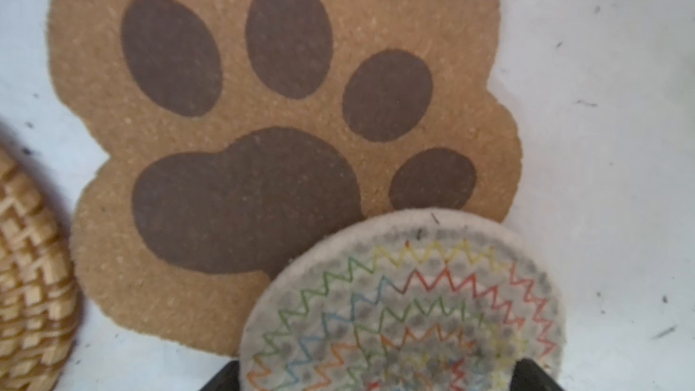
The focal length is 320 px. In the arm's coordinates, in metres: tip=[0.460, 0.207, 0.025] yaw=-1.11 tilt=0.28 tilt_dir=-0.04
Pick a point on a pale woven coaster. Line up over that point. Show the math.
Pale woven coaster: pixel (390, 330)
Going straight down, the gripper lands at: (375, 378)
Offset right in the picture: about 0.004 m
Offset up in the picture: about 0.018 m
Picture right, in the arm's axes = (cos(yaw), sin(yaw)) = (cos(-1.11), sin(-1.11)) = (0.445, -0.896)
Picture up, in the arm's axes = (-sin(yaw), cos(yaw)) = (0.896, 0.445)
Move = offset right * picture right + offset up * picture up = 0.004 * (0.445, -0.896) + 0.018 * (0.896, 0.445) = (0.018, 0.004) m
Goal = tip + move = (0.460, 0.207) + (0.018, 0.004) = (0.478, 0.211) m
Distance to move = sqrt(0.018^2 + 0.004^2) = 0.018 m
Lined up before moving (within 0.02 m)? 0.018 < 0.02, so yes
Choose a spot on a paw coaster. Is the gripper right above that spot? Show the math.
Paw coaster: pixel (274, 47)
Going straight down, the gripper lands at: (375, 378)
Offset right in the picture: about -0.024 m
Offset up in the picture: about 0.086 m
Picture right, in the arm's axes = (cos(yaw), sin(yaw)) = (cos(-1.11), sin(-1.11)) = (0.445, -0.896)
Picture up, in the arm's axes = (-sin(yaw), cos(yaw)) = (0.896, 0.445)
Move = offset right * picture right + offset up * picture up = -0.024 * (0.445, -0.896) + 0.086 * (0.896, 0.445) = (0.066, 0.060) m
Goal = tip + move = (0.460, 0.207) + (0.066, 0.060) = (0.526, 0.267) m
Distance to move = sqrt(0.066^2 + 0.060^2) = 0.089 m
Lined up (within 0.02 m)? 0.089 >= 0.02, so no
